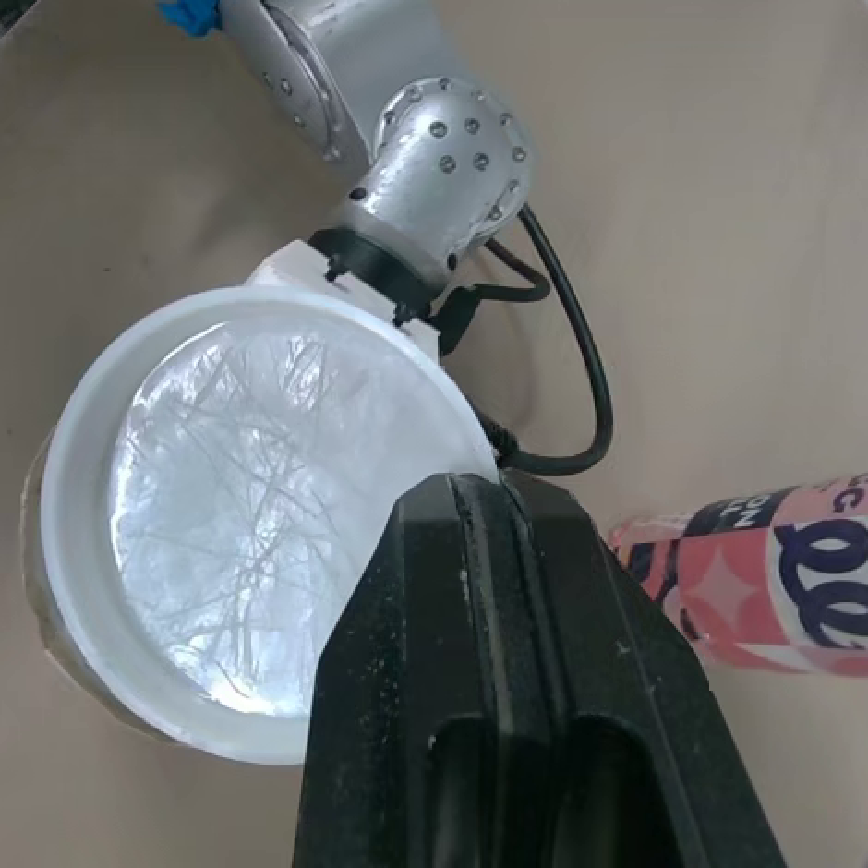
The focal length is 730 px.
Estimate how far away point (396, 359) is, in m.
0.108
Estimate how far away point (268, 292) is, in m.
0.107
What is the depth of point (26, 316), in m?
0.249
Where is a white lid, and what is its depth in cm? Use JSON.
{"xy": [235, 453], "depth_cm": 11.0}
